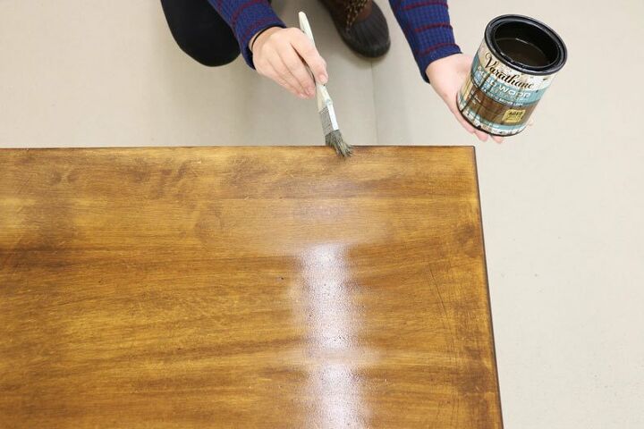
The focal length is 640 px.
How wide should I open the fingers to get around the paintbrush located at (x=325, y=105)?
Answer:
0.022 m
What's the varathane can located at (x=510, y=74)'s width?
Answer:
0.095 m
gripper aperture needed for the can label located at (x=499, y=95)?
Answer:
0.092 m
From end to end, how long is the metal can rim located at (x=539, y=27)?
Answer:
0.102 m
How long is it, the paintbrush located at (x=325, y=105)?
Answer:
0.216 m
